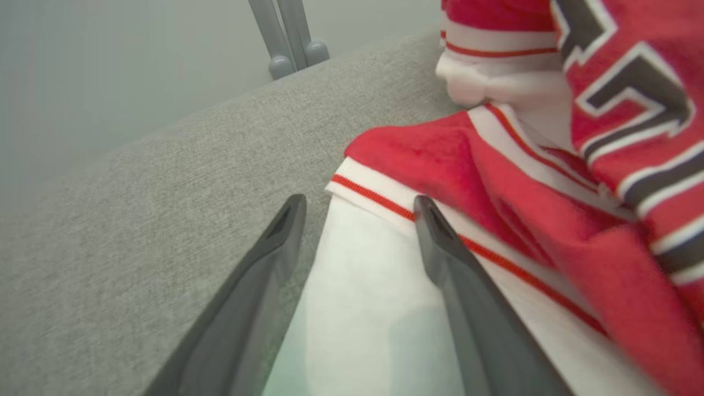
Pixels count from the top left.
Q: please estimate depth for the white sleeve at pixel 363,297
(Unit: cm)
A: 8.5 cm
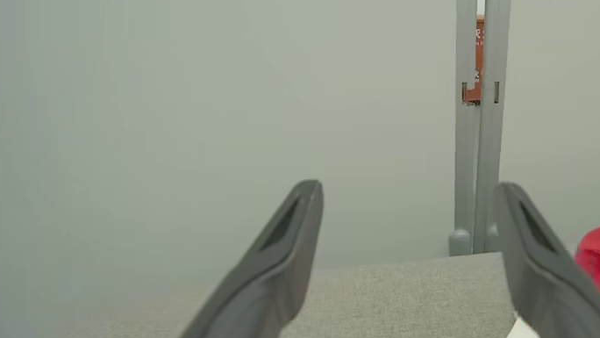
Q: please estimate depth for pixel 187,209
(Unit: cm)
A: 74.2 cm
